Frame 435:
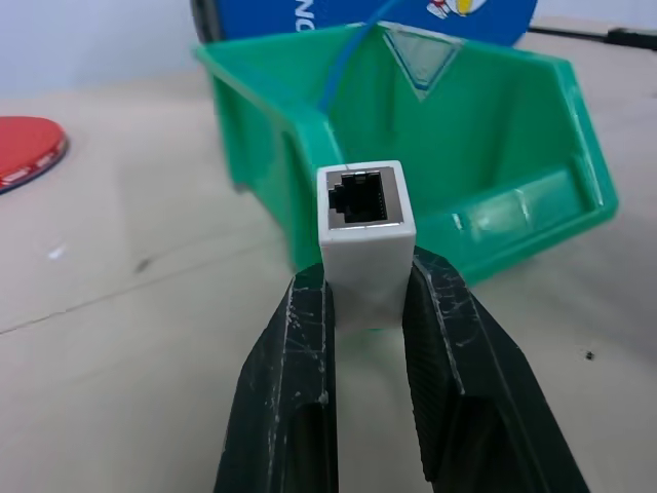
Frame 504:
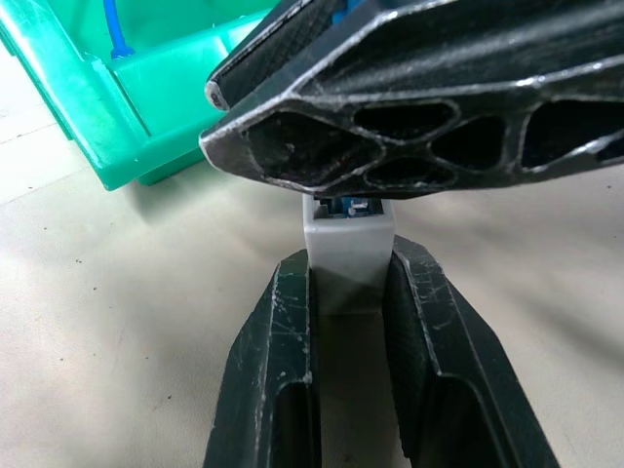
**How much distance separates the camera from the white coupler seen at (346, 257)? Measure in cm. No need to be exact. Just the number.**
8

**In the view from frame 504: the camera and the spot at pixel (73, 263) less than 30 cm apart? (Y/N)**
Y

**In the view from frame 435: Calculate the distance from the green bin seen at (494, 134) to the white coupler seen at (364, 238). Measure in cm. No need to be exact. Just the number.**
14

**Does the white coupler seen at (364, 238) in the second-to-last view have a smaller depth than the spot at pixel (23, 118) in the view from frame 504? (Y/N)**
Y

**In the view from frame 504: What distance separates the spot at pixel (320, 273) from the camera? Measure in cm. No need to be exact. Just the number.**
8

